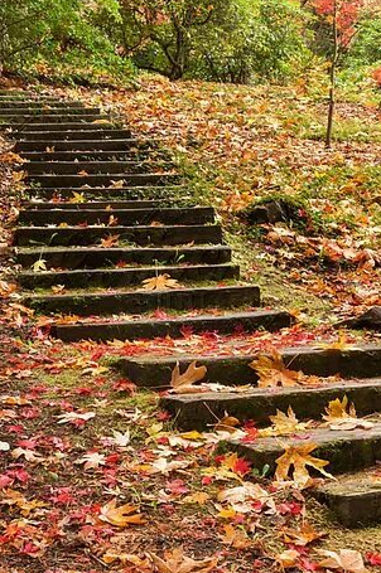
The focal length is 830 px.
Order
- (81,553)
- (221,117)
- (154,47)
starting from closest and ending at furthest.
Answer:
(81,553)
(221,117)
(154,47)

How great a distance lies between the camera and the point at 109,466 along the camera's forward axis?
3666 mm

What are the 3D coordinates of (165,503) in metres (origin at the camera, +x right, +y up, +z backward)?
(-0.10, -0.88, -3.39)

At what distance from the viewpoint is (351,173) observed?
8866mm

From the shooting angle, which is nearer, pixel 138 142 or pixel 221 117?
pixel 138 142

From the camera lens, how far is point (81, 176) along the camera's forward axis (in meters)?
8.14

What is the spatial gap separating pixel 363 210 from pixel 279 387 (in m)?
4.03

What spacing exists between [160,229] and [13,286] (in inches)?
61.1

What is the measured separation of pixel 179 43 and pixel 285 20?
269 cm

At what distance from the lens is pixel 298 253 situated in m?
7.13

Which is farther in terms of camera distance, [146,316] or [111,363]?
[146,316]

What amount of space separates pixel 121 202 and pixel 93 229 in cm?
75

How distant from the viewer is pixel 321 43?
2338 cm

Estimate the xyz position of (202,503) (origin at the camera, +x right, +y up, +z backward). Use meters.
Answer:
(0.05, -0.88, -3.38)

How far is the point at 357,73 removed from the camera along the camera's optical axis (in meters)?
16.4

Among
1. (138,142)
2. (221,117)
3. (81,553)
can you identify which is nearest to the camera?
(81,553)

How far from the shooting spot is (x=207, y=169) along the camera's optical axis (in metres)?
8.68

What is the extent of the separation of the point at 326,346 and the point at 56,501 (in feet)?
6.48

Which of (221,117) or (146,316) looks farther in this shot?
(221,117)

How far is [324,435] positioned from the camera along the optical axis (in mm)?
3760

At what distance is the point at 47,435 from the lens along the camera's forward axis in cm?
393

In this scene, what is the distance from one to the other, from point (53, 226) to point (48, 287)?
1138 mm

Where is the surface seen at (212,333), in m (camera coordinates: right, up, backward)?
(0.14, -0.30, -5.42)
